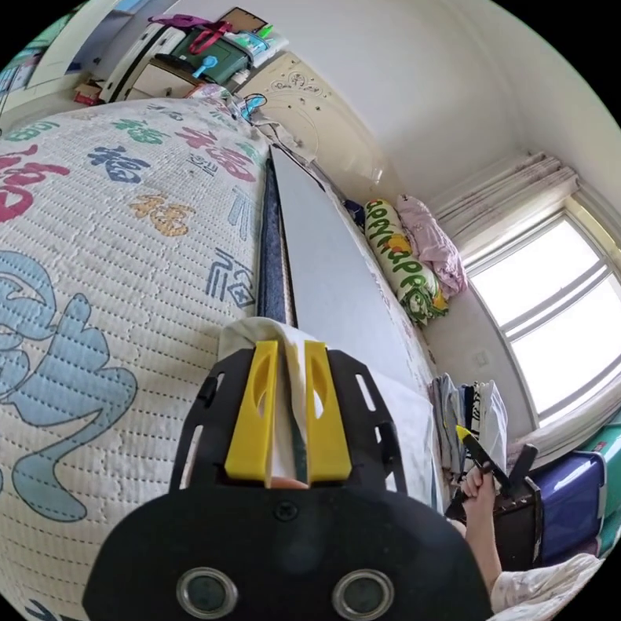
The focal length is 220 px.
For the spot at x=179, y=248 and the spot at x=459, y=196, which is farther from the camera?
spot at x=459, y=196
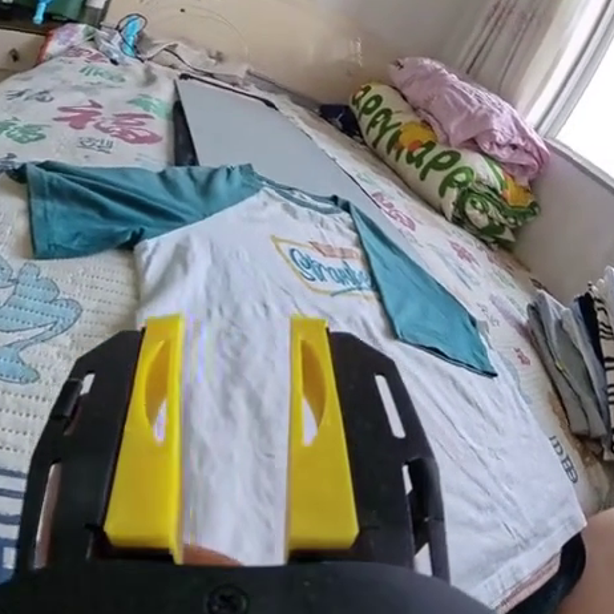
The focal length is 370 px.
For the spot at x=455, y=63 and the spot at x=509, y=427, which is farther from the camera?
spot at x=455, y=63
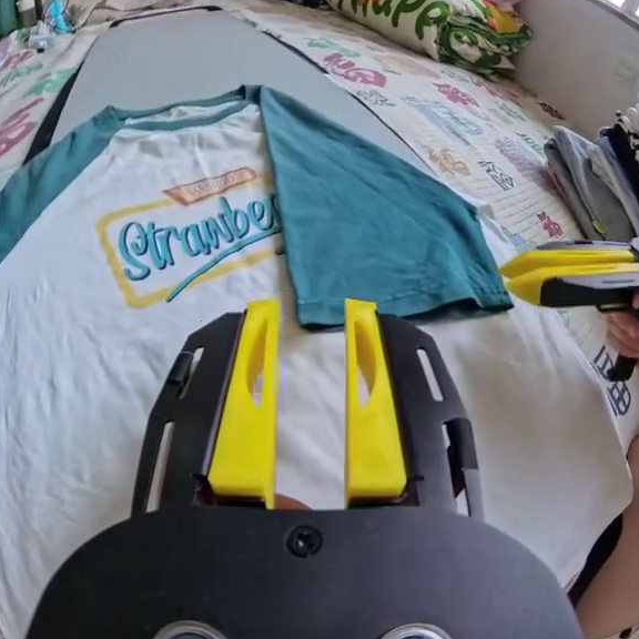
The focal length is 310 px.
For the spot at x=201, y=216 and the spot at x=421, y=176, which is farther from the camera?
spot at x=421, y=176
